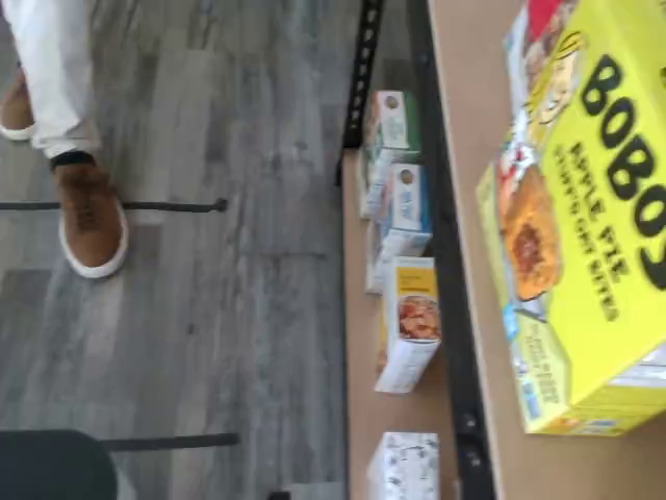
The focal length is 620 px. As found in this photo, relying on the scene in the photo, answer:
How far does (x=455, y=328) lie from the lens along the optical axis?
15.19 inches

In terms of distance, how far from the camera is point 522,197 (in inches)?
12.60

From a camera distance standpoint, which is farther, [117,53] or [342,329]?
[117,53]

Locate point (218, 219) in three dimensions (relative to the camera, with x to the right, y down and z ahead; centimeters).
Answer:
(-24.5, -8.3, 124.1)

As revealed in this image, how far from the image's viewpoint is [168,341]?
3.596 ft

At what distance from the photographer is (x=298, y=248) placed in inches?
47.86

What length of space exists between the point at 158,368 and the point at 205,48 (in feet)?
2.692

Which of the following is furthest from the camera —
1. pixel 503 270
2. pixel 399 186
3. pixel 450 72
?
pixel 399 186

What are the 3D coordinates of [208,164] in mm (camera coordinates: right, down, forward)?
(-280, -204, 1318)

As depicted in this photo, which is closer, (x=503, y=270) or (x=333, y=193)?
(x=503, y=270)

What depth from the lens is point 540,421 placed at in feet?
0.985

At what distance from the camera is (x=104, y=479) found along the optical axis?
25.56 inches

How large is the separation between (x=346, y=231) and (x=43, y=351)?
0.562 m

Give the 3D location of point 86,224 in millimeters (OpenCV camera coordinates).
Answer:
(-461, -67, 1141)

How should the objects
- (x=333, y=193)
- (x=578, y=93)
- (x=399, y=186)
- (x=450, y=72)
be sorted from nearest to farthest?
(x=578, y=93)
(x=450, y=72)
(x=399, y=186)
(x=333, y=193)

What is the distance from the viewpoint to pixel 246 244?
1214 mm

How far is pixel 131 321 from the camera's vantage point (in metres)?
1.112

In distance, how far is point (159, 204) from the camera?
1252mm

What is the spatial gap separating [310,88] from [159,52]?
0.371 metres

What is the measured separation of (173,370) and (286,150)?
53.7 cm

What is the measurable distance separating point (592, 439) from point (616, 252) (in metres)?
0.120

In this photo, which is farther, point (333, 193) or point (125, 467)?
point (333, 193)

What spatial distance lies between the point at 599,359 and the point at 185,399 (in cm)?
88.9
